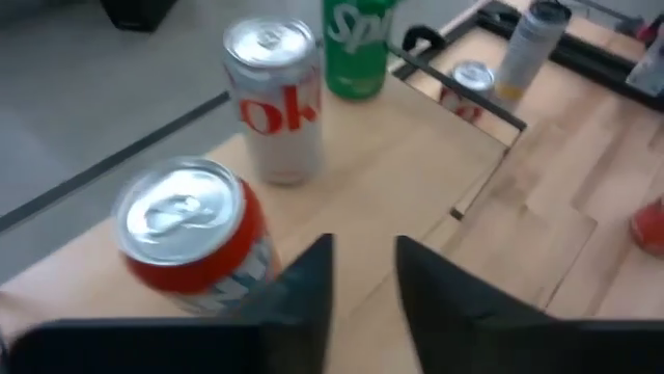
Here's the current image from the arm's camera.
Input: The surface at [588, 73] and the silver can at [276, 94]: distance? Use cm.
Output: ~63.9 cm
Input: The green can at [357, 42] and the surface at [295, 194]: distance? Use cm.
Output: ~14.2 cm
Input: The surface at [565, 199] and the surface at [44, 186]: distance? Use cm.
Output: ~186.2 cm
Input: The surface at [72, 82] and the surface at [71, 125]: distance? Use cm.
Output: ~32.1 cm
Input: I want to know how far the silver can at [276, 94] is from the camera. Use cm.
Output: ~20.8 cm
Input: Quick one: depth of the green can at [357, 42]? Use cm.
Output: ~28.8 cm
